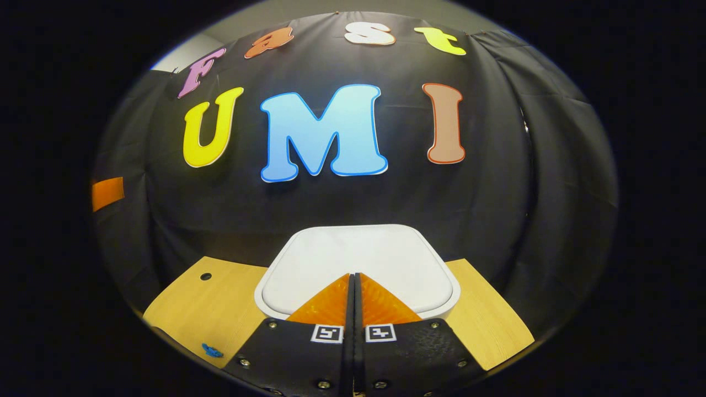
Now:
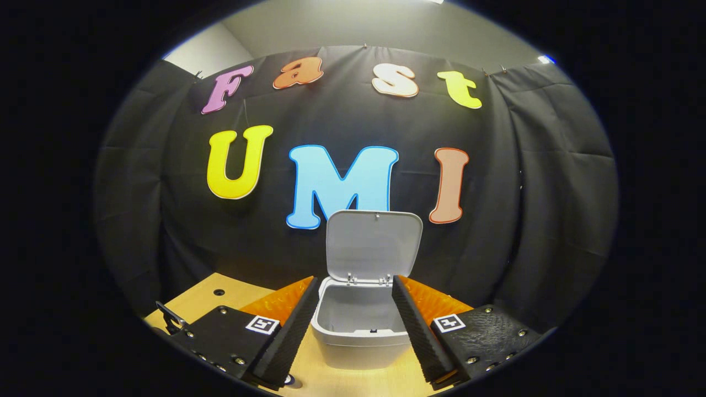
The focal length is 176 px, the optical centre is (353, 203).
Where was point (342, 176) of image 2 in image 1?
[318, 116]
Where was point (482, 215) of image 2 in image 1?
[489, 158]
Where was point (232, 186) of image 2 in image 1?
[205, 151]
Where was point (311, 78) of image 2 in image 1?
[281, 42]
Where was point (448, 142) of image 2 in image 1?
[435, 80]
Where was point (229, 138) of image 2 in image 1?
[202, 108]
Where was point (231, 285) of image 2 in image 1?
[218, 267]
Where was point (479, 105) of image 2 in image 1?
[463, 52]
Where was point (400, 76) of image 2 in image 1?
[375, 30]
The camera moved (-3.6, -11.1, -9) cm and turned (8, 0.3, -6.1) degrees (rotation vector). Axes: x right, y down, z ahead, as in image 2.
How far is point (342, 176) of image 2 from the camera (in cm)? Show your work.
In image 1: (318, 116)
Lens distortion: too large to triangulate
Depth ≈ 52.9 cm
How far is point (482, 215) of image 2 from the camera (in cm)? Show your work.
In image 1: (489, 158)
Lens distortion: too large to triangulate
Depth ≈ 55.0 cm
